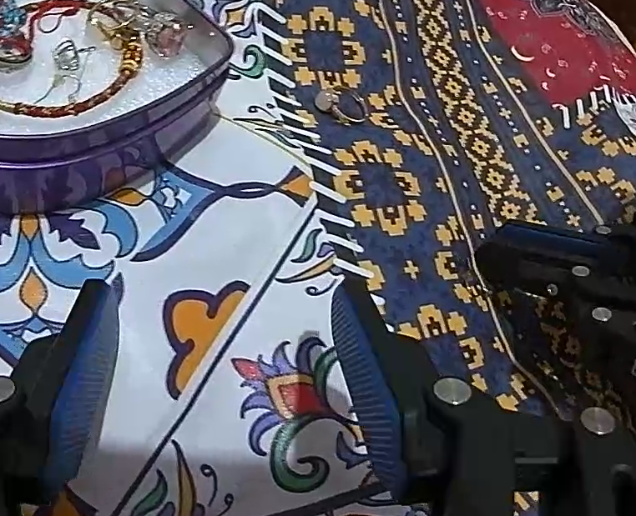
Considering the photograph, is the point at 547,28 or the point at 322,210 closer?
the point at 322,210

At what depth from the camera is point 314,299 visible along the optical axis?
16.0 centimetres

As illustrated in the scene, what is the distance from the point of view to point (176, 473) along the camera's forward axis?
0.386 ft

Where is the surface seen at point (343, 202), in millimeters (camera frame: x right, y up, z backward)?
(9, 20, -182)

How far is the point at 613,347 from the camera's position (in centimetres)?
13.7

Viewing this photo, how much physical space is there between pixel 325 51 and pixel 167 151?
98mm

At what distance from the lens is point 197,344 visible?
0.137 metres

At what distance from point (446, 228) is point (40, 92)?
155 millimetres

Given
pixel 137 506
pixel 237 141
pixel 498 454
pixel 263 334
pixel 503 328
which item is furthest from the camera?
pixel 503 328

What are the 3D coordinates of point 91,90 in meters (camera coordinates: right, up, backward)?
(-0.065, 0.048, -0.132)

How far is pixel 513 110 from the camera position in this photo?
0.812 feet

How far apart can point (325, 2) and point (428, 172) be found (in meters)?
0.089

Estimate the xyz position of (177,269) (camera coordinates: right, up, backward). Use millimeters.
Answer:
(-40, -4, -144)

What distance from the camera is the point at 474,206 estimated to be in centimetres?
21.8

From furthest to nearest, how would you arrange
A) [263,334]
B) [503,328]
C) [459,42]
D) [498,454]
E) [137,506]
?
1. [459,42]
2. [503,328]
3. [263,334]
4. [137,506]
5. [498,454]

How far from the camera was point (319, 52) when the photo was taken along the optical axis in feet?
0.699

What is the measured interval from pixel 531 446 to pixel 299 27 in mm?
191

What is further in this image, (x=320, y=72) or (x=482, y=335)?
(x=320, y=72)

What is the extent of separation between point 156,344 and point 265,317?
0.110 ft

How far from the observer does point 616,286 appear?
155 mm

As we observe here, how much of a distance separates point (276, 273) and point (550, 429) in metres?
0.099

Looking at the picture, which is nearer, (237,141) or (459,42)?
(237,141)

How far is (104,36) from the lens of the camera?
143mm
